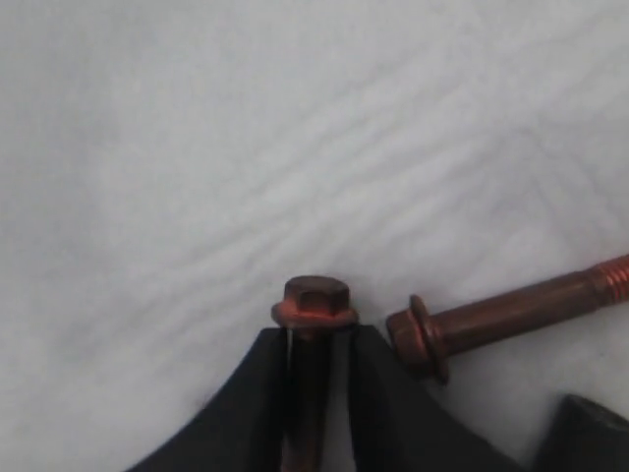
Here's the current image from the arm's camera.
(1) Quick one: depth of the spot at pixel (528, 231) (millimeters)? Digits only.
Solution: 114
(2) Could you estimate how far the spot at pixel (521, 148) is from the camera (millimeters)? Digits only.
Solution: 114
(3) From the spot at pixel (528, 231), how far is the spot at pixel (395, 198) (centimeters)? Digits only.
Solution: 3.2
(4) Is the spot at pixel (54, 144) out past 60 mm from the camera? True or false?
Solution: True
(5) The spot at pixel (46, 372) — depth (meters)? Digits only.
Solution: 0.129
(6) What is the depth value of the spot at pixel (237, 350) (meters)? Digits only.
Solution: 0.123
